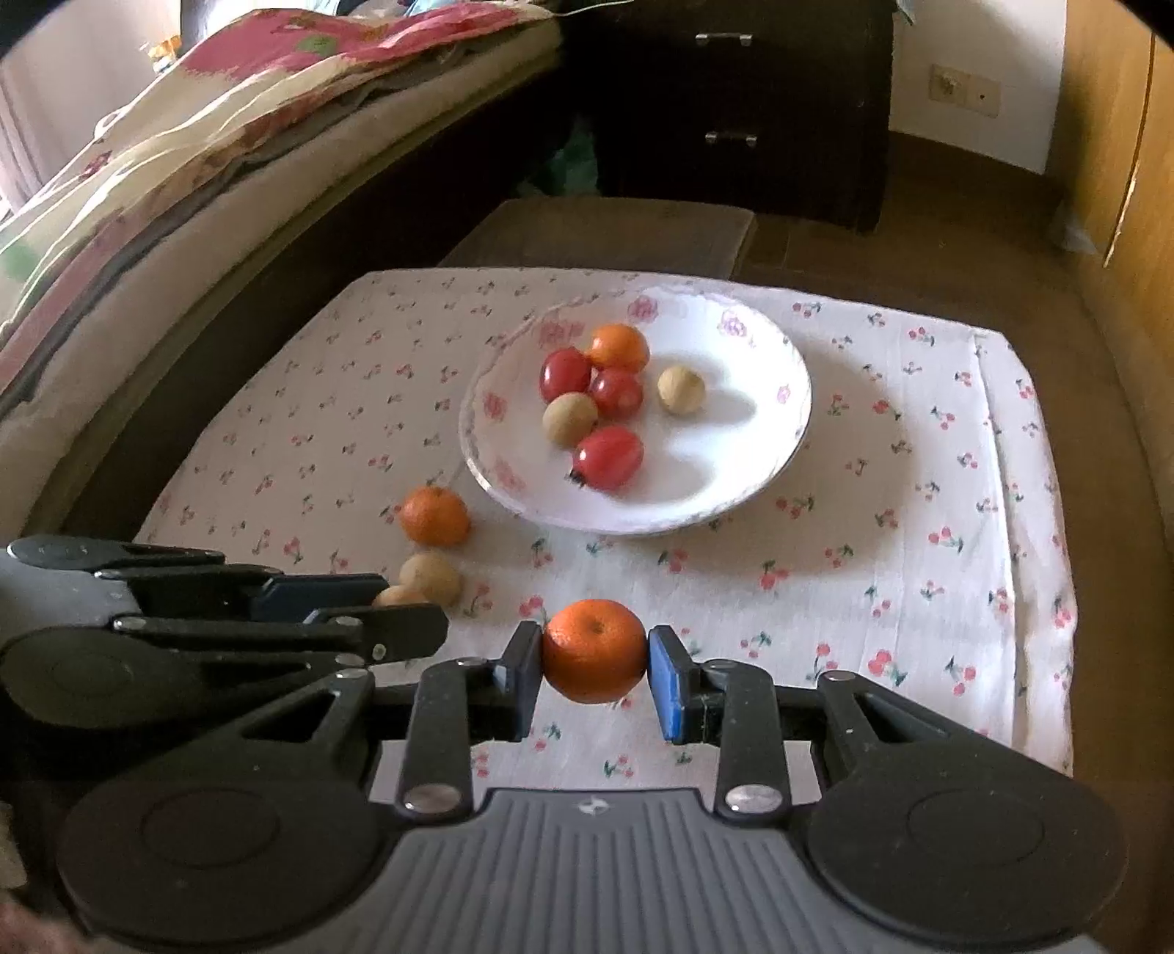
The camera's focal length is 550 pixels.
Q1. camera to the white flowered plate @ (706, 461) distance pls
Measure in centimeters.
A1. 27.7 centimeters

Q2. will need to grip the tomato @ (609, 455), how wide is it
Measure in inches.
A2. 1.2 inches

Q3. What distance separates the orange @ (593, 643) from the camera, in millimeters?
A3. 139 millimeters

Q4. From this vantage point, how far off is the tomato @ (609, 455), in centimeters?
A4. 26.3 centimeters

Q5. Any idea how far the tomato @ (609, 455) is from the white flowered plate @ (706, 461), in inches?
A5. 2.1 inches

